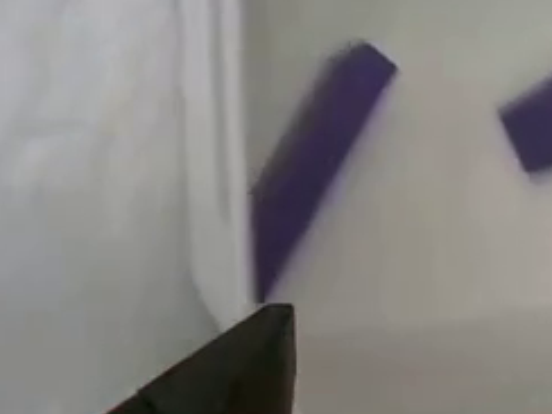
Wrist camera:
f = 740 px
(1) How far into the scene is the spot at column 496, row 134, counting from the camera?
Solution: 23.7 centimetres
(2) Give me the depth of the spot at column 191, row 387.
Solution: 7.8 centimetres
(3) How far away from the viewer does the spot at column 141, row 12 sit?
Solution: 20.6 centimetres
